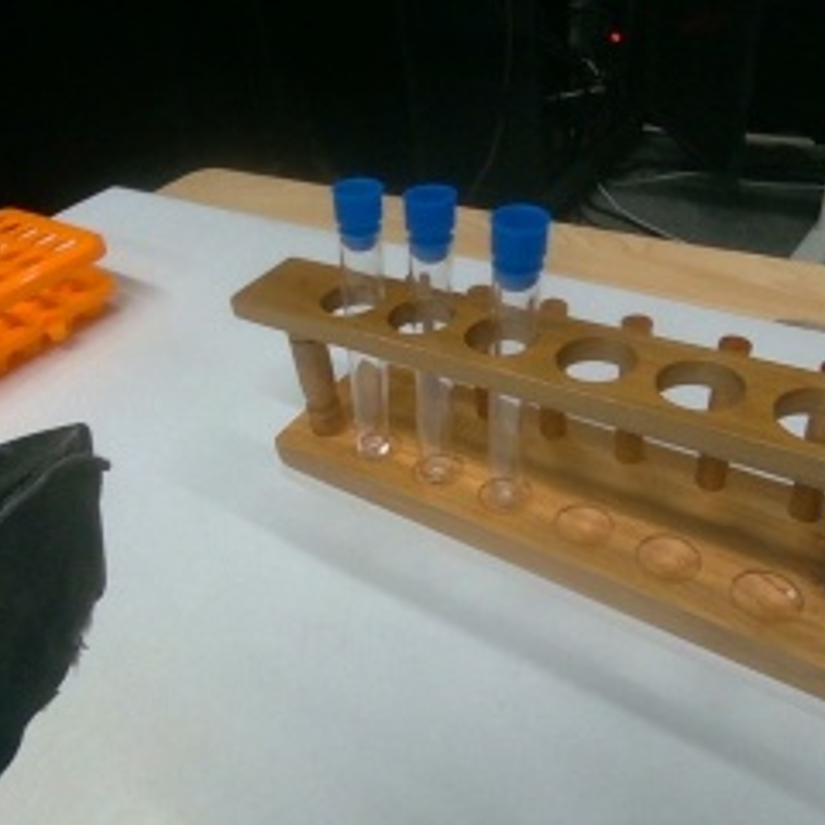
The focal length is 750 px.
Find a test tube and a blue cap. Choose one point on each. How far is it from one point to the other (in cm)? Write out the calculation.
Test tube: pixel (355, 190), depth ≈ 23.6 cm
Blue cap: pixel (517, 221), depth ≈ 20.5 cm
Difference in the image plane ≈ 4.9 cm
Depth difference = 23.6 − 20.5 = 3.1 cm
Straight-line distance = √(difference in the image plane² + depth difference²) = √(4.9² + 3.1²) = 5.8 cm
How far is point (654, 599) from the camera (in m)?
0.233
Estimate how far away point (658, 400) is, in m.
0.197
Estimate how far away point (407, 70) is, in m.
1.482
